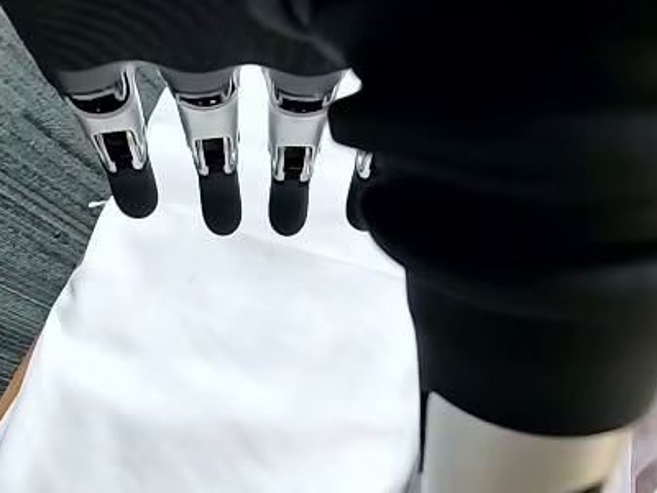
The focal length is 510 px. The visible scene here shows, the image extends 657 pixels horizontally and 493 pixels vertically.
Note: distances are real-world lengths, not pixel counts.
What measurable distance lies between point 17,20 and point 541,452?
0.338ft

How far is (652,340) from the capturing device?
0.211 ft

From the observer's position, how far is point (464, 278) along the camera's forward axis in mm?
65

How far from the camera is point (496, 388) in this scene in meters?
0.07

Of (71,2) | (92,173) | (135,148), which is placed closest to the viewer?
(71,2)

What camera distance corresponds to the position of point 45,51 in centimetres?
9.0

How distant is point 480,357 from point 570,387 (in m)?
0.01

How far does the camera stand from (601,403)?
0.07 m

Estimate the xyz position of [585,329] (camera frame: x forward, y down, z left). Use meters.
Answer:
(0.063, 0.010, -0.030)

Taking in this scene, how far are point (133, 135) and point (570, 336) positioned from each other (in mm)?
129

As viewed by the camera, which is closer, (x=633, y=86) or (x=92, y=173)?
(x=633, y=86)

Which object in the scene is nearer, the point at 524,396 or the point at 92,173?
the point at 524,396

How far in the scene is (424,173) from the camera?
0.07 m

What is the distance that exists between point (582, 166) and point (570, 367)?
26mm

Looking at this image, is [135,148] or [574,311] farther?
[135,148]

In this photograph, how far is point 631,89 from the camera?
5.3 centimetres

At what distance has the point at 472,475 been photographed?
0.253 ft

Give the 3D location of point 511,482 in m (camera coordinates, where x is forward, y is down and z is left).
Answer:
(0.074, 0.035, -0.027)

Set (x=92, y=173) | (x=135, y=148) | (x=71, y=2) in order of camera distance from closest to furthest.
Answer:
(x=71, y=2), (x=135, y=148), (x=92, y=173)

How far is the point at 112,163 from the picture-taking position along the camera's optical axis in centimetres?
15.9

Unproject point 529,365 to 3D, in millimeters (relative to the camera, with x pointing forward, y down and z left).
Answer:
(67, 15, -26)
